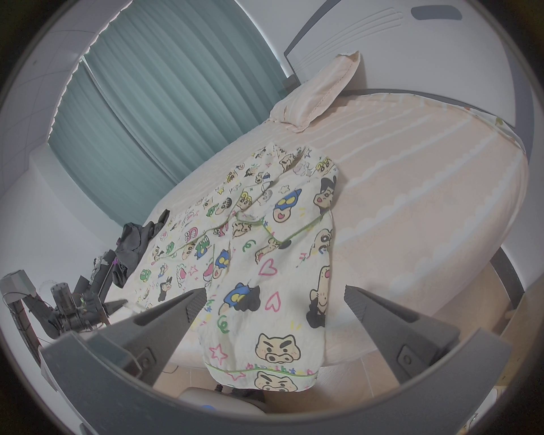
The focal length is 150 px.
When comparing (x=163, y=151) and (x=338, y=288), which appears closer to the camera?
(x=338, y=288)

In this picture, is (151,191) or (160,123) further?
(151,191)

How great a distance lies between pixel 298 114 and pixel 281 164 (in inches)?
13.10

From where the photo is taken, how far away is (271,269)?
165mm

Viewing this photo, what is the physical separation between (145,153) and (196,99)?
2.885 ft

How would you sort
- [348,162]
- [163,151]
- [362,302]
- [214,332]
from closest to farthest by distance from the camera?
[362,302] < [214,332] < [348,162] < [163,151]

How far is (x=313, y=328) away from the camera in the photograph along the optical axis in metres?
0.12

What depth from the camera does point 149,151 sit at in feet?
4.38

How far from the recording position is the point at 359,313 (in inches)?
2.83

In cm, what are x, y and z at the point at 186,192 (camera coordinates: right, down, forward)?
(-51.3, -15.3, 80.1)

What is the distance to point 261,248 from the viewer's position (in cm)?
19.7

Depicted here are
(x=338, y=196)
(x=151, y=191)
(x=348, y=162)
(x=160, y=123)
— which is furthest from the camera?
(x=151, y=191)

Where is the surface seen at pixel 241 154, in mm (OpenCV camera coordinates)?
(-142, -299, 656)

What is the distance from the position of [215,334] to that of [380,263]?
0.21 m

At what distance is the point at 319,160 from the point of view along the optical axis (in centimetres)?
25.4

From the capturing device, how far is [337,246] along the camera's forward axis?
6.18 inches

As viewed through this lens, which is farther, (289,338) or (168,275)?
(168,275)

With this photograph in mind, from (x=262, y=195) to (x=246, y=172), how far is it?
5.87 inches

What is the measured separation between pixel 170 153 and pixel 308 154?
5.963 ft

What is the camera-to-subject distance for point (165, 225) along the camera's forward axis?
61.3 centimetres

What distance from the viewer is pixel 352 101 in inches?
17.64

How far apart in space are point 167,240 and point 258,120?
1.54 meters

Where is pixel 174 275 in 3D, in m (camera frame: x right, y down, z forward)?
(-0.215, 0.127, 0.275)
